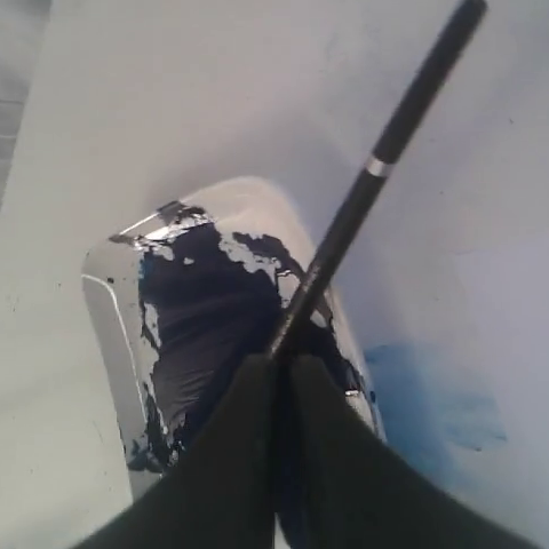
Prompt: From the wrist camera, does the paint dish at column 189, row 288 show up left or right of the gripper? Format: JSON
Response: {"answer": "left"}

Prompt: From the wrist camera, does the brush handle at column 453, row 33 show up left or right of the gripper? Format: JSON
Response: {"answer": "right"}

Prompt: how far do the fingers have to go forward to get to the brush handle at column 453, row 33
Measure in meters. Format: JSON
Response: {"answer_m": 0.115}

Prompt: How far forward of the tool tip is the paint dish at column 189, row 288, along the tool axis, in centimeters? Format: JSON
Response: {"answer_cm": 20.1}

